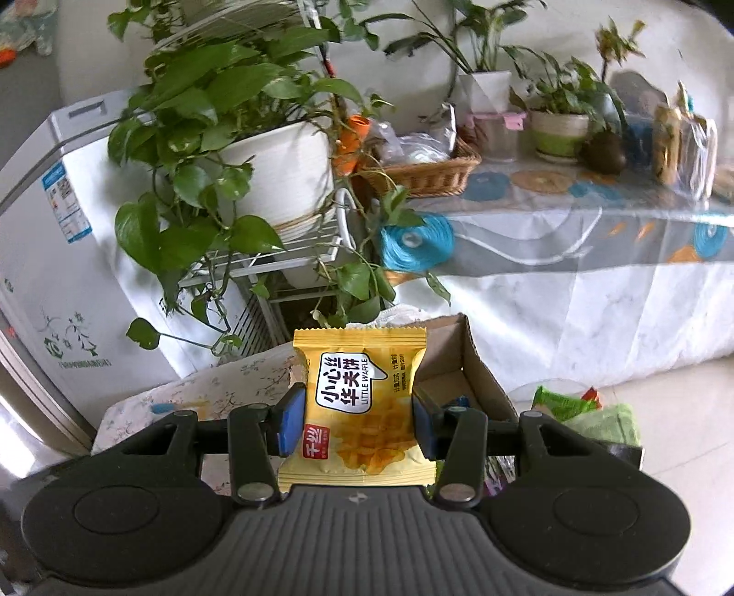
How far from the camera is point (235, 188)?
32.1 centimetres

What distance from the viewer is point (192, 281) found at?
42.3 cm

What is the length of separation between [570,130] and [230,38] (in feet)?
2.151

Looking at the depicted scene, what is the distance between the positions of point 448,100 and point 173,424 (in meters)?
0.752

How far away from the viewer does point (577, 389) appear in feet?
1.821

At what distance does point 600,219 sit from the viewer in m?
0.391

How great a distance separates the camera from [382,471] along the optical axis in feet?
0.369

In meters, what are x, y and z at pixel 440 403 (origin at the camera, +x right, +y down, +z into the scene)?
(0.091, 0.098, 0.354)

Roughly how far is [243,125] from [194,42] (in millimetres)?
261

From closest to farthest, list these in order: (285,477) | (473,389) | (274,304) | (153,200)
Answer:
(285,477) < (153,200) < (473,389) < (274,304)

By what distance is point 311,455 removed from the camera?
11.6cm

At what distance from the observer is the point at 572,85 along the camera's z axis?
1.464 feet

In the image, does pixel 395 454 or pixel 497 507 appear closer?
pixel 497 507

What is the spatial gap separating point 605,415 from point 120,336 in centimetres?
76.6

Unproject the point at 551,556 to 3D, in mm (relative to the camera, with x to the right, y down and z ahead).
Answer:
(29, 37, 35)

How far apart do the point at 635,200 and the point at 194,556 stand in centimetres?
63.4

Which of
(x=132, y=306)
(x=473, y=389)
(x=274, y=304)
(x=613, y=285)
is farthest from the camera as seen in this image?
(x=274, y=304)

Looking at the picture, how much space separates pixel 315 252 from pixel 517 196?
314 millimetres

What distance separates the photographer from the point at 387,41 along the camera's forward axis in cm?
51.8

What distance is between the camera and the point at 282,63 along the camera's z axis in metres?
0.319

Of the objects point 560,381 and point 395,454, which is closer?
point 395,454

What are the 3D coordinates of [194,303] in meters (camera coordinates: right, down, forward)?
(-0.279, -0.016, 0.544)
